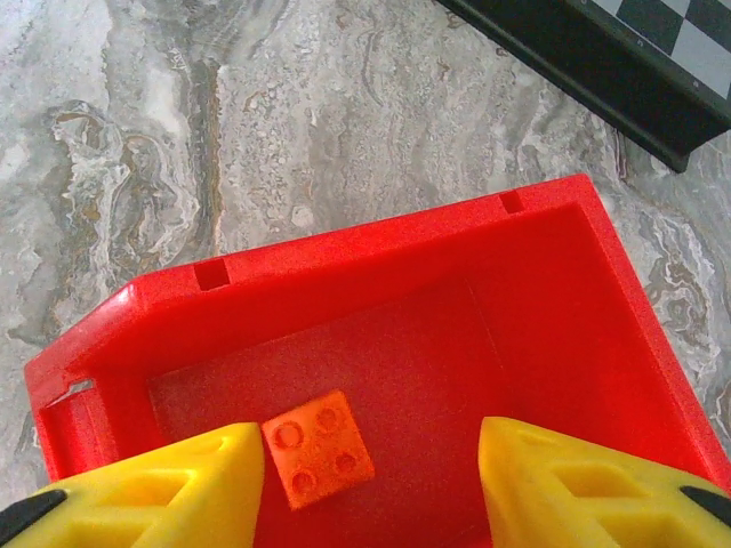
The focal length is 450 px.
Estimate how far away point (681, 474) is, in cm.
6.6
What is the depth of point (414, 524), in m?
0.17
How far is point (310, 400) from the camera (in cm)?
17.5
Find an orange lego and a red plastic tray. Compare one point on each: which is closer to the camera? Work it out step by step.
Orange lego: at (315, 444), depth ≈ 15.9 cm
Red plastic tray: at (448, 316), depth ≈ 20.2 cm
Compare the depths: 15.9 < 20.2
Closer to the camera: orange lego
